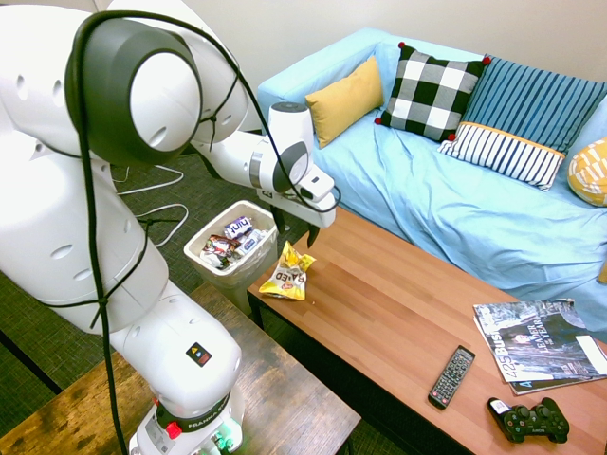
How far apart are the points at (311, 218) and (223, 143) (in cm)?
26.0
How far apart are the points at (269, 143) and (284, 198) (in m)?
0.202
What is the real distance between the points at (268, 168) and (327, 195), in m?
0.186
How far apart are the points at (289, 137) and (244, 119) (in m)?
0.207
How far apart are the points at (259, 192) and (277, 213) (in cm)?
6.7
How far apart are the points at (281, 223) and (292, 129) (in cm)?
30.1
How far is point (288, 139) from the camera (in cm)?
66.8
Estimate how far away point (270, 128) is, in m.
0.675
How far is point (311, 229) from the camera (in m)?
0.857
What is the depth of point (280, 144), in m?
0.656
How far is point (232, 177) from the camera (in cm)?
68.6
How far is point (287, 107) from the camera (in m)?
0.700
